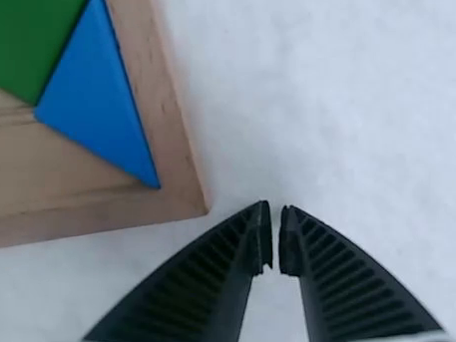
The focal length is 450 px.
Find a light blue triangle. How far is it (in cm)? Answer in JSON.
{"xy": [94, 97], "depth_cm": 10.8}
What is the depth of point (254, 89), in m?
0.116
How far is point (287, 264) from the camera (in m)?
0.116
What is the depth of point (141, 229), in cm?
13.3
